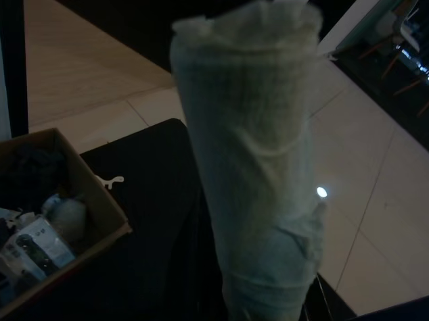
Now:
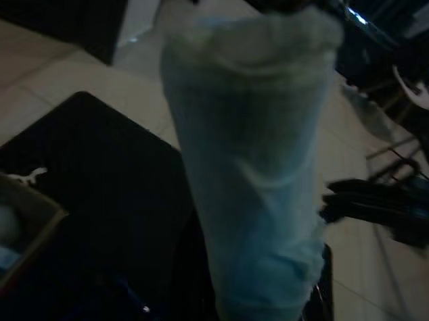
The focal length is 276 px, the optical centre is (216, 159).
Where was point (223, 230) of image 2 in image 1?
on the gripper
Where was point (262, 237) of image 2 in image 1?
on the gripper
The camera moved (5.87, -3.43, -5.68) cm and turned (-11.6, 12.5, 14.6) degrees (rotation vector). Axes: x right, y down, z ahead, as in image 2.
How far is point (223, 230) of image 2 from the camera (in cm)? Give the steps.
In image 1: it moves with the camera, so can't triangulate
Estimated depth ~ 11.1 cm
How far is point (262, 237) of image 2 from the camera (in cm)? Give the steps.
In image 1: it moves with the camera, so can't triangulate
Estimated depth ~ 10.3 cm
